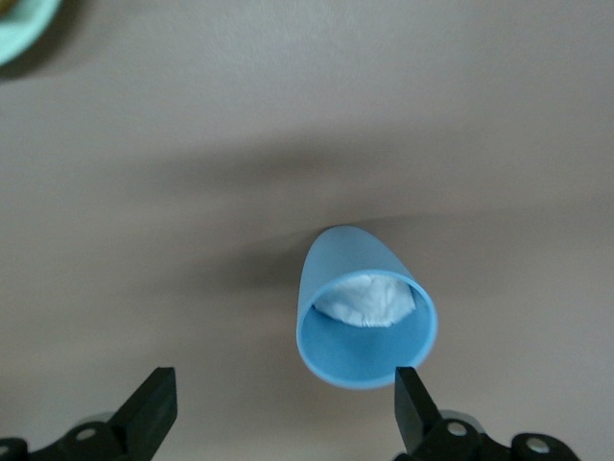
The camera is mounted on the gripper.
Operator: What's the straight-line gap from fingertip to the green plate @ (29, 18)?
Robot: About 0.251m.
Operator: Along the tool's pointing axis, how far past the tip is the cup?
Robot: About 0.077m.
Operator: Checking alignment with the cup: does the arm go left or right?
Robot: Right.
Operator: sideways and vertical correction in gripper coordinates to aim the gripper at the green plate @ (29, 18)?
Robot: Left: 0.156m, up: 0.184m.
